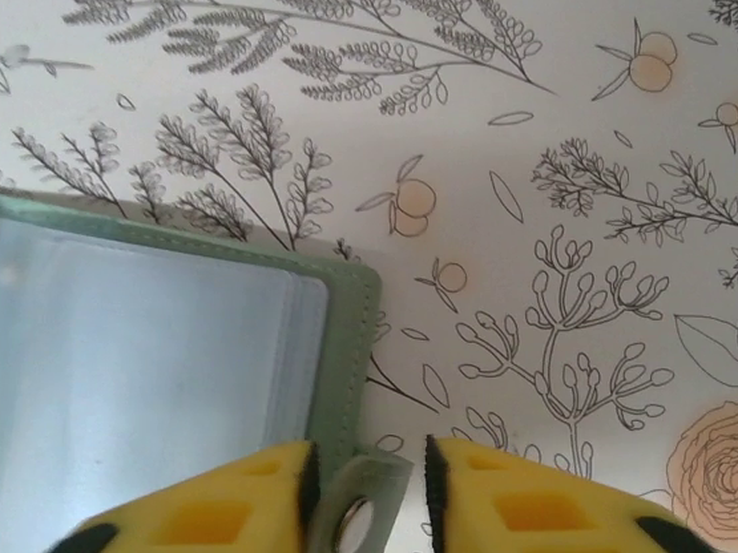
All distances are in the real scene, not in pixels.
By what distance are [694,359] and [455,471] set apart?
0.283 feet

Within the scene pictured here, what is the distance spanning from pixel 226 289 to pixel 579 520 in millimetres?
83

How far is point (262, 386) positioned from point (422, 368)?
0.04m

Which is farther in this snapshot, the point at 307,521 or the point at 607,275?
the point at 607,275

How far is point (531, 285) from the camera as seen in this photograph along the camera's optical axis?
0.12 metres

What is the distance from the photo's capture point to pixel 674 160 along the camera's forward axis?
0.13m

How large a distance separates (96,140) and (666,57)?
137 mm

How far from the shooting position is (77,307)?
115 millimetres

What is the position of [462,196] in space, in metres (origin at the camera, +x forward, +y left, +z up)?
(0.122, -0.022, 0.019)

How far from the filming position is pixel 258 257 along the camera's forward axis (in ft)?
0.39

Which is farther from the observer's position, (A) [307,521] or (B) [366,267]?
(B) [366,267]

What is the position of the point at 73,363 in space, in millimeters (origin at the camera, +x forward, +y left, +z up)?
(115, 66, -19)

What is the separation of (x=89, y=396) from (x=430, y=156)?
0.10 m

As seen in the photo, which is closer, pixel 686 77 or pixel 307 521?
pixel 307 521

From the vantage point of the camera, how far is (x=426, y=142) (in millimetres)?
121

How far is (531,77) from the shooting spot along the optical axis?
0.12m

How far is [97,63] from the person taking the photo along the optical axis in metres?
0.11

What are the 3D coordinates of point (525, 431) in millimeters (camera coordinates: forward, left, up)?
(125, -38, -37)

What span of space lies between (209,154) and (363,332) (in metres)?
0.05

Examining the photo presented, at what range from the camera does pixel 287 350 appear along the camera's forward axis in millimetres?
119

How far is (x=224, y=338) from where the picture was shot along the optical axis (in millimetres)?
118
